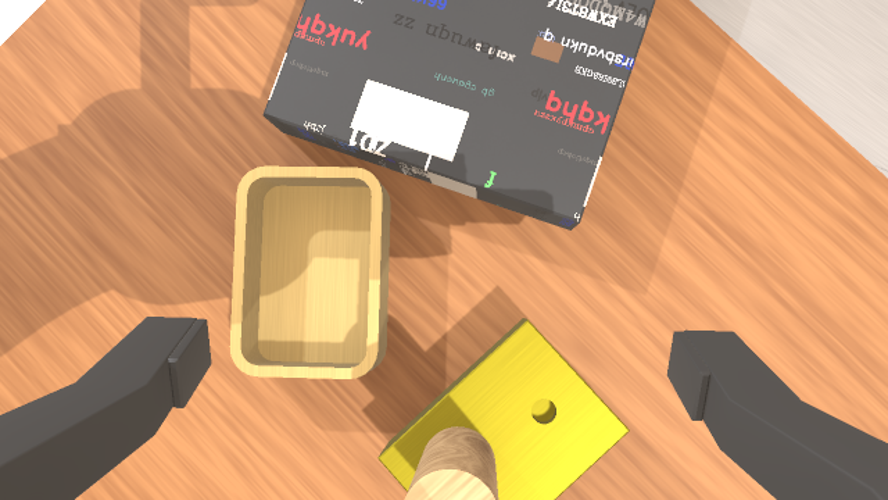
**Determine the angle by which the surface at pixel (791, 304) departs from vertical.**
approximately 90 degrees

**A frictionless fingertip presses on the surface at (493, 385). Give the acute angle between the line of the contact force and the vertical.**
approximately 0 degrees

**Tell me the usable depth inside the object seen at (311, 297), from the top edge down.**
approximately 0.018 m

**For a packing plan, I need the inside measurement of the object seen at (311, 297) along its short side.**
approximately 0.041 m

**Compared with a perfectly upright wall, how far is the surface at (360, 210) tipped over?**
approximately 90 degrees

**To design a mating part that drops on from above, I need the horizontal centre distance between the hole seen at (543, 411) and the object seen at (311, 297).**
approximately 0.087 m

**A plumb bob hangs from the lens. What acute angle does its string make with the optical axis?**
approximately 5 degrees

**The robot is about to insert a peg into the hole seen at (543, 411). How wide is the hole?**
approximately 0.008 m

